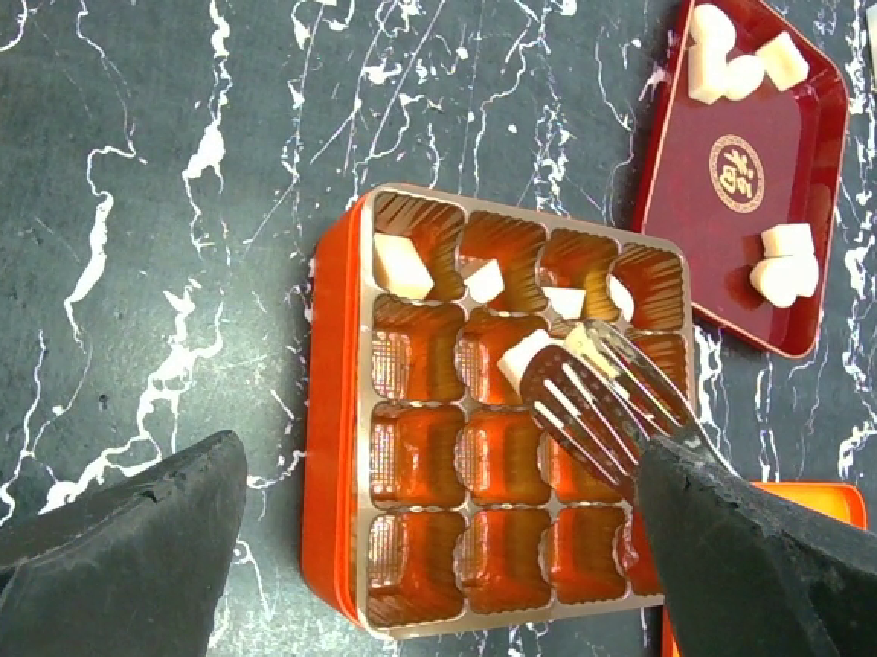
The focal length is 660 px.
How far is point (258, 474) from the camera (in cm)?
29.4
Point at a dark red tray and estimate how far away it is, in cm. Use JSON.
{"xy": [778, 130], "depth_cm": 48.2}
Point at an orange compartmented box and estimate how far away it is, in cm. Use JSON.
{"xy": [415, 487], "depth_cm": 30.2}
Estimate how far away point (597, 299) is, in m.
0.334
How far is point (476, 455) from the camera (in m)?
0.329
